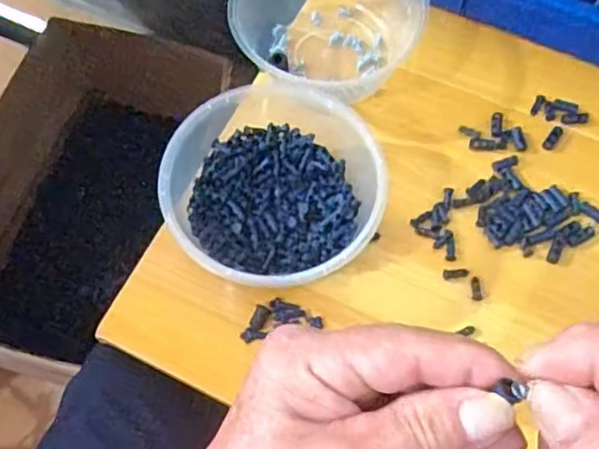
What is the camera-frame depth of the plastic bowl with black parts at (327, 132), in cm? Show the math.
Edge pixels: (157, 183), (389, 183)
Actual size parallel to the image plane ≈ 15.8 cm
Size in the image = 389 - 157 = 232 px
Focal length ≈ 640 px
Distance = focal length * actual size / size in the image = 640 * 15.8 / 232 = 43.6 cm
